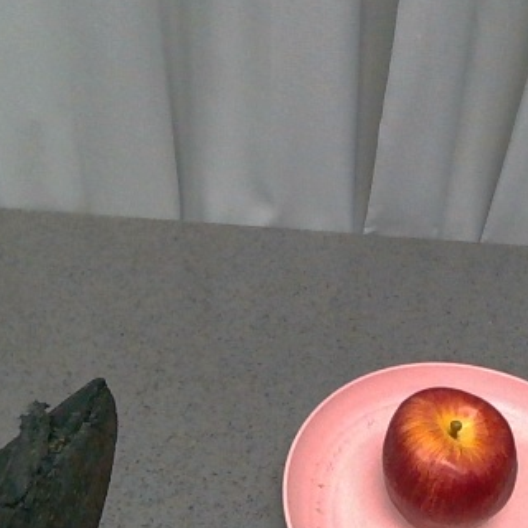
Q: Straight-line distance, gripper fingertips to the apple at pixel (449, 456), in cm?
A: ~28 centimeters
